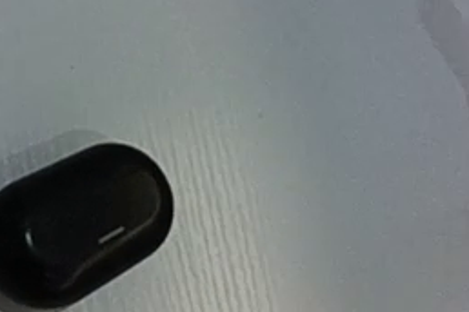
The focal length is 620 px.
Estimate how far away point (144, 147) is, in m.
0.225
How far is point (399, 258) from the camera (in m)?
0.284
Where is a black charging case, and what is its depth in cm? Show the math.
Position in the image: (84, 218)
Endpoints: (40, 169), (99, 287)
Span in the image = √((99 - 40)² + (287 - 169)²) = 132 px
Actual span ≈ 3.9 cm
Depth = focal length · actual span / span in the image = 620 · 3.9 / 132 = 18.3 cm
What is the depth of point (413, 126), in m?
0.338
